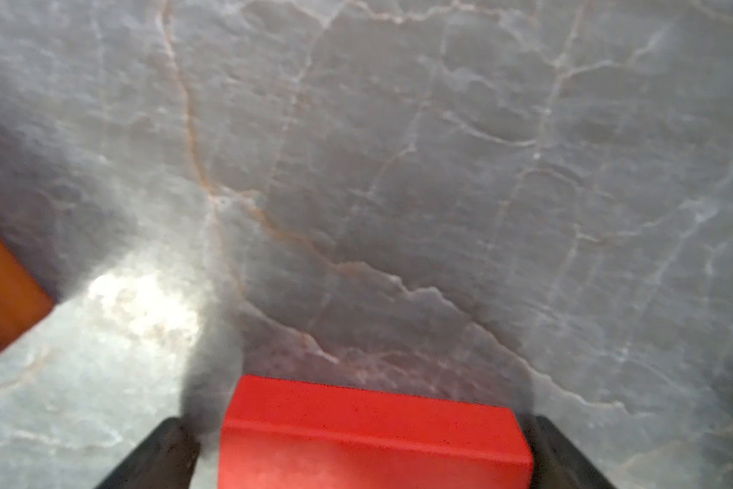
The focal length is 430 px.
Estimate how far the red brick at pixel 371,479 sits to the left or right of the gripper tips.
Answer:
Right: 0.4 cm
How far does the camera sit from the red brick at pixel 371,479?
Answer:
8.1 cm
